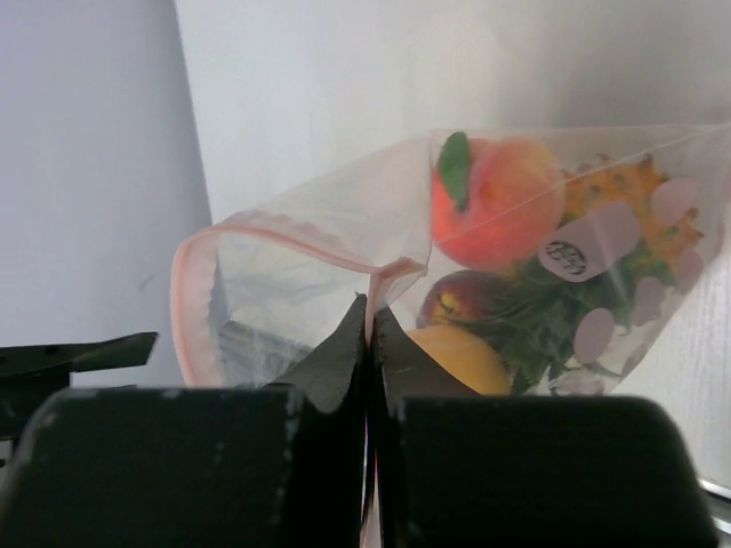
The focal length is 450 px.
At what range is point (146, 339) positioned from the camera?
0.33 metres

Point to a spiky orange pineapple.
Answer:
[623,188]

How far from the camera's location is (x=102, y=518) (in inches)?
1.57

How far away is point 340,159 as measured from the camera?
1.831 feet

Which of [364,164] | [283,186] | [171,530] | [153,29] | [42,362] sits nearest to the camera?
[171,530]

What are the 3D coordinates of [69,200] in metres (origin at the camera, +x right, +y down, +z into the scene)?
(-0.472, -0.078, 0.693)

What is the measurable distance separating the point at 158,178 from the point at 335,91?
1.378 ft

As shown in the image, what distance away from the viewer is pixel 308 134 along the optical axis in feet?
1.94

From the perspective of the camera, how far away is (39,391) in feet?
1.02

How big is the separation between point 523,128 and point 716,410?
273mm

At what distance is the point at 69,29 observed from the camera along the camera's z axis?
685mm

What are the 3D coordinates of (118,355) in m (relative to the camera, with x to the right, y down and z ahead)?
(-0.187, 0.079, 0.326)

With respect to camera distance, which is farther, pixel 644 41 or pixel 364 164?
pixel 364 164

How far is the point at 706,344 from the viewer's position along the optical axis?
0.32 m

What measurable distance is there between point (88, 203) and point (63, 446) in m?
0.80

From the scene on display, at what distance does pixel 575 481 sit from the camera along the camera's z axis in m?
0.04

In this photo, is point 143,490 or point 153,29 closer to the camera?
point 143,490

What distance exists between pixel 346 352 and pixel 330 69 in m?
0.50
